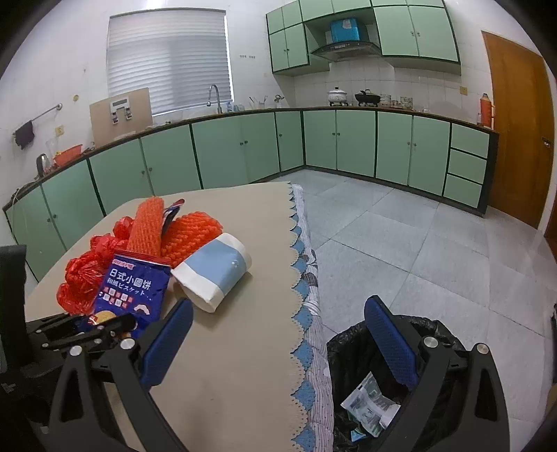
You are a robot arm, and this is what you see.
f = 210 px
**Are the camera and the black-lined bin more than 0.69 ft apart? Reply YES or NO.**
YES

**which of the surface at (381,69) and the surface at (322,96) does the camera see from farther away**
the surface at (322,96)

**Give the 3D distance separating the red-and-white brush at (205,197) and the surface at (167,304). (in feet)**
not visible

